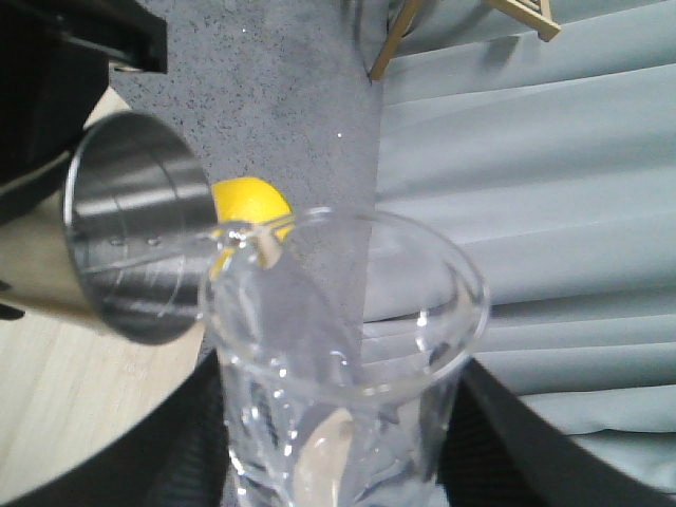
Give me the depth of the yellow lemon at (248, 206). 11.7 inches
Give me the depth of point (297, 179). 20.8 inches
Give me the depth of point (154, 153). 4.5 inches
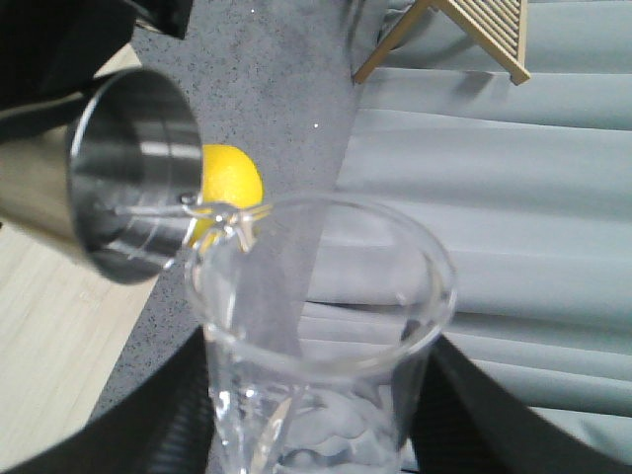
Give me the depth of the yellow lemon at (229, 183). 11.7 inches
Give me the depth of point (602, 373). 20.8 inches
Give me the depth of point (170, 447). 3.0 inches
